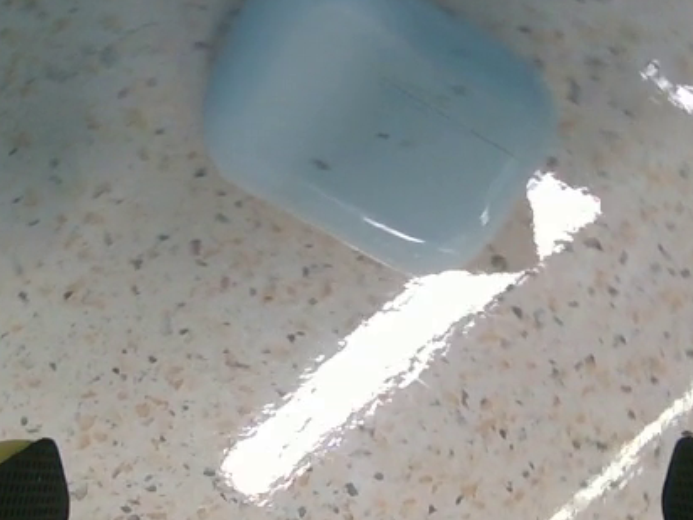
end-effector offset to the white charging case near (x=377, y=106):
2 mm right, 42 mm up, 40 mm forward.
